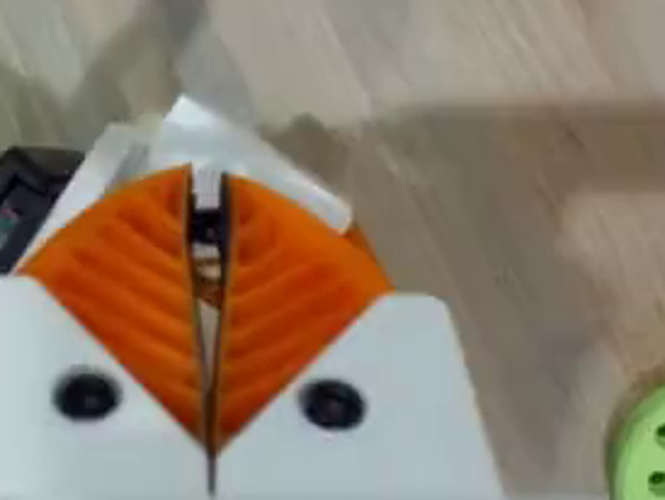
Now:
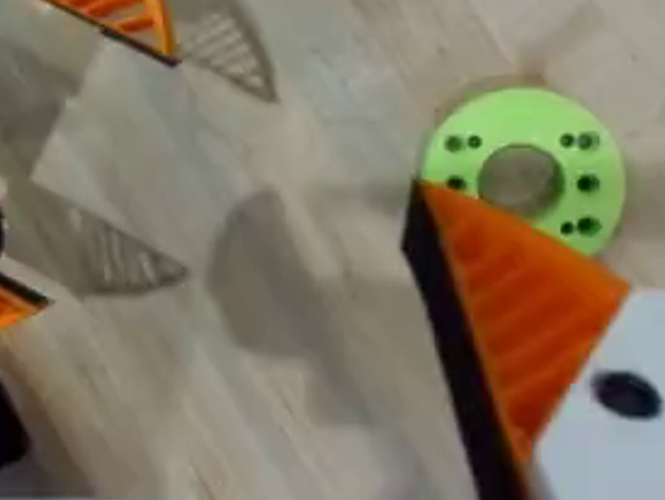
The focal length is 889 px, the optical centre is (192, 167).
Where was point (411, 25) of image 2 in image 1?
[625, 269]
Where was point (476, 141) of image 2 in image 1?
out of view
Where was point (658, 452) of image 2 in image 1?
out of view
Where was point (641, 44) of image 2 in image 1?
out of view
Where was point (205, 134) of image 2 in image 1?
hidden
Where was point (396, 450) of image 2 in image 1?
out of view
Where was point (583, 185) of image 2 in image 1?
out of view
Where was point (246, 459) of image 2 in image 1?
out of view
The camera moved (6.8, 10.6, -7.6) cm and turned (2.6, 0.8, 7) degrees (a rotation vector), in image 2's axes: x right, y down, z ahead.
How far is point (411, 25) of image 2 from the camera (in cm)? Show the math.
In image 1: (625, 269)
Lens distortion: small
Without the rotation = (625, 269) rotated by (-2.6, -0.8, -7) degrees = (623, 256)
Shift in y = 256 - 25 = 231 px
Pixels from centre = 256 - 167 = 89 px
Depth = (focal length · move down - pixels from centre · move ahead) / shift = (889 · 10.6 - 89 · (-7.6)) / 231 = (9423.4 - (-676.4)) / 231 = 10099.8 / 231 = 43.7 cm
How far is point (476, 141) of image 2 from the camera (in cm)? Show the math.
In image 1: out of view, so can't triangulate
Depth by eye ≈ 41.8 cm
